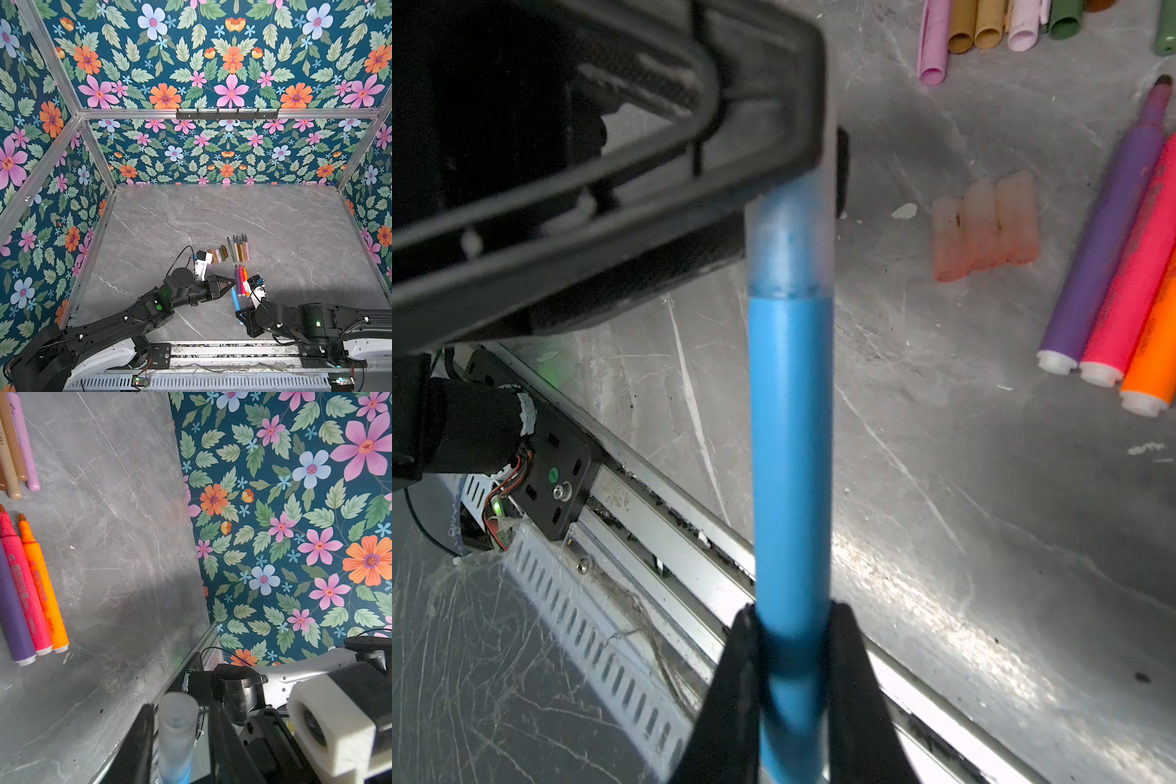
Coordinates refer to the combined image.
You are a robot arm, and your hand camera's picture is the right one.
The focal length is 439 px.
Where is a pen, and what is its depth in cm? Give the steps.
Location: (791, 441)
Edge pixels: (752, 456), (832, 457)
Span in pixels = √((832 − 752)² + (457 − 456)²) = 80 px
Real span ≈ 1.4 cm
Distance from the camera = focal length × real span / span in pixels = 439 × 1.4 / 80 = 7.7 cm
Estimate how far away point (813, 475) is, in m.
0.075
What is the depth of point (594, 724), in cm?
26.8
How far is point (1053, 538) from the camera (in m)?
0.181
